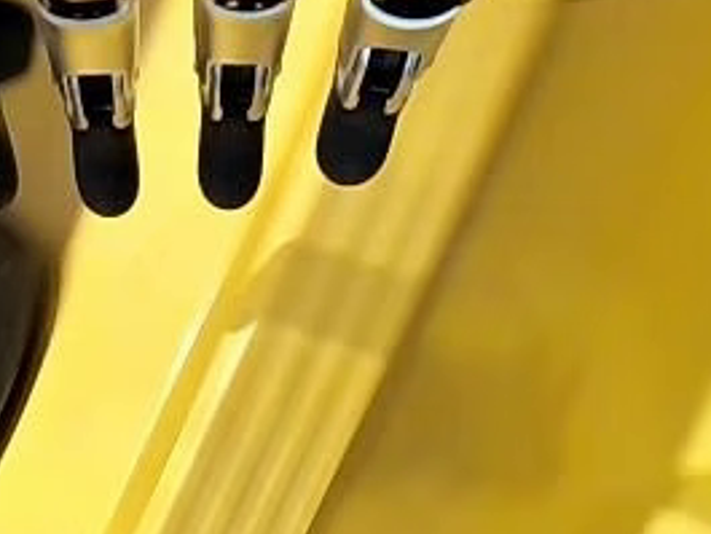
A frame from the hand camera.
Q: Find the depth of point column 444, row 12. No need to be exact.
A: About 5 in
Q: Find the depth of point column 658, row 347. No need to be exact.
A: About 9 in
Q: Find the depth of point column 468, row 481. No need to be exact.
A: About 9 in
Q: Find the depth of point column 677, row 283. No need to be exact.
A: About 9 in
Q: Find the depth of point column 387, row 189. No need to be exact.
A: About 8 in
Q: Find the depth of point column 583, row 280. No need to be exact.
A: About 9 in
